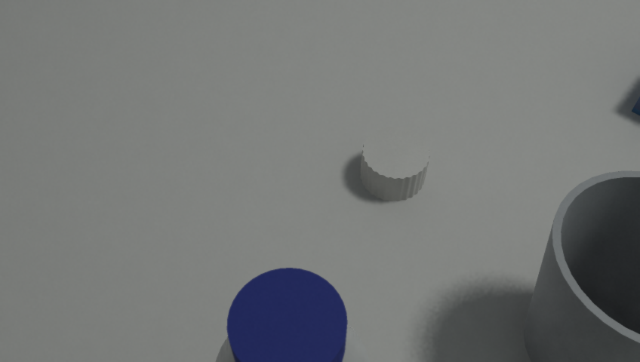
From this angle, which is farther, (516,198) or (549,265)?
(516,198)

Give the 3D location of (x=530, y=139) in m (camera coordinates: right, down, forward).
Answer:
(0.120, -0.024, 0.358)

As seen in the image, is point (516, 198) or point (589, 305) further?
point (516, 198)

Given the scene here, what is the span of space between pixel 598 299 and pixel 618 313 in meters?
0.010

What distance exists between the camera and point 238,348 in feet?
0.499

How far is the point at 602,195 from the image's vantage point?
0.246 metres

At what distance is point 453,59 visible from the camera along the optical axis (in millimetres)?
397

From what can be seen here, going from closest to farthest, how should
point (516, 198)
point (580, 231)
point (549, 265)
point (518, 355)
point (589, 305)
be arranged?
point (589, 305) → point (549, 265) → point (580, 231) → point (518, 355) → point (516, 198)

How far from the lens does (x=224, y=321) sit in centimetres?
29.2

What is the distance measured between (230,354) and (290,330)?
0.028 meters

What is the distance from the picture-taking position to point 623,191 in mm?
246

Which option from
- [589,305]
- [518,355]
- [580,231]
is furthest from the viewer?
[518,355]

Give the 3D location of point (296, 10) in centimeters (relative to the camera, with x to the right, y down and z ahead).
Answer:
(-1.6, -11.5, 42.5)

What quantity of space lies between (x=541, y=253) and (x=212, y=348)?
16.7 cm

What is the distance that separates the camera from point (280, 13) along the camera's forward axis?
16.69 inches

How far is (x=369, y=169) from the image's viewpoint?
32.2cm

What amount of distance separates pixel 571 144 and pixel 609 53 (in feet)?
0.285

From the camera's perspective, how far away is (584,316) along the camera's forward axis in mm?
213

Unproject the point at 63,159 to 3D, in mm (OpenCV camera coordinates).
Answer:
(-142, -12, 349)

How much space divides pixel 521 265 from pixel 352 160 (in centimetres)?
10.5

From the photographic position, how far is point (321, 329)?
155mm

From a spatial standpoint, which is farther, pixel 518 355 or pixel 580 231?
pixel 518 355

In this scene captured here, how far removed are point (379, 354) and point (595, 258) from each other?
0.343ft
